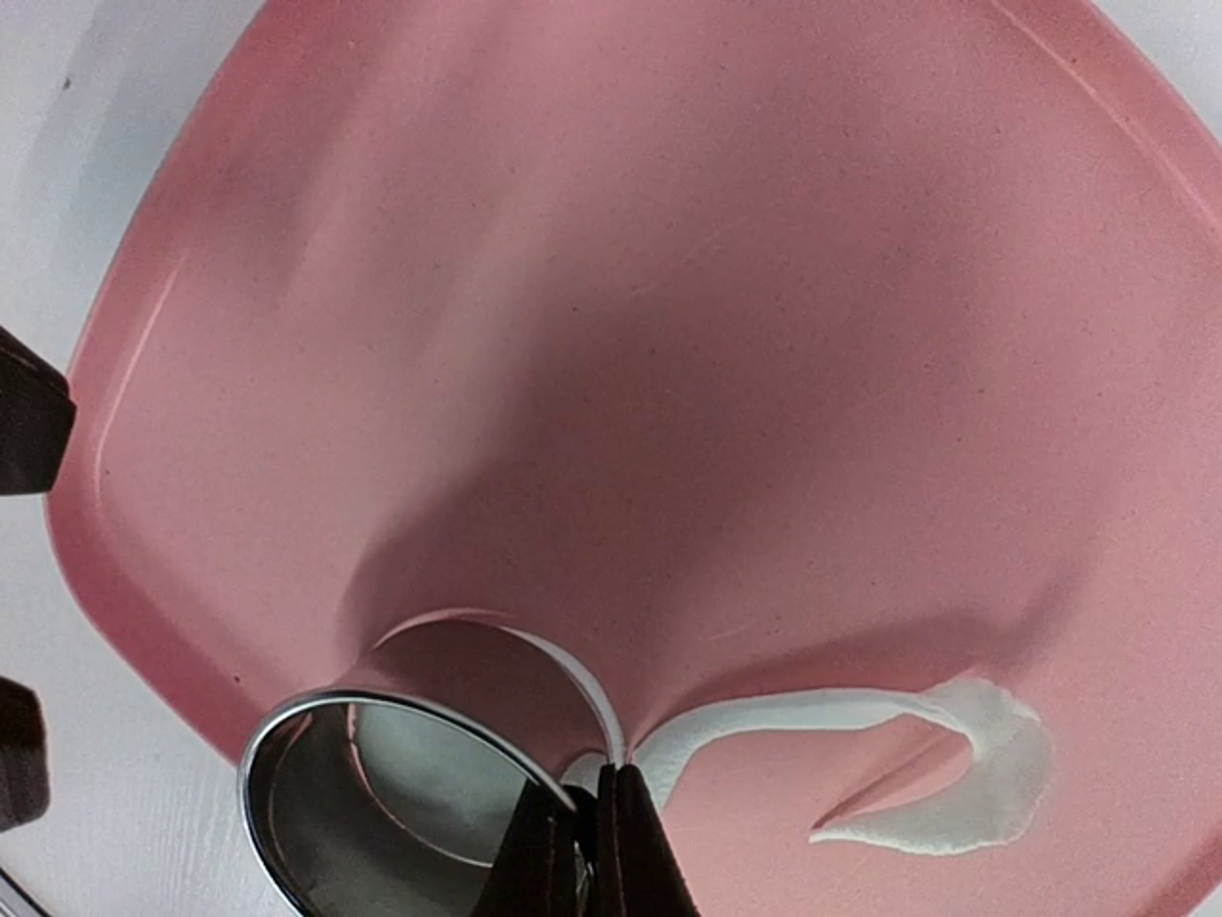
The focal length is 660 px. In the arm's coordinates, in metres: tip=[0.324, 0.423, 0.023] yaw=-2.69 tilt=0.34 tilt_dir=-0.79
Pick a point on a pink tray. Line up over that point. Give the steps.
Pink tray: at (739, 344)
Spot straight below the gripper: (620, 735)
Error right in the picture ≈ 0.018 m
Error up in the picture ≈ 0.068 m
Picture right, in the arm's axes = (cos(yaw), sin(yaw)) = (cos(-2.69), sin(-2.69)) = (-0.900, -0.436)
Picture up, in the arm's axes = (-sin(yaw), cos(yaw)) = (0.436, -0.900)
Move = error right × picture right + error up × picture up = 0.018 × (-0.900, -0.436) + 0.068 × (0.436, -0.900) = (0.013, -0.069) m
Target = tip + move = (0.324, 0.423) + (0.013, -0.069) = (0.337, 0.354) m
Distance to move = √(0.013² + (-0.069)²) = 0.070 m
Lined up before the move (within 0.02 m)? 0.070 ≥ 0.02, so no
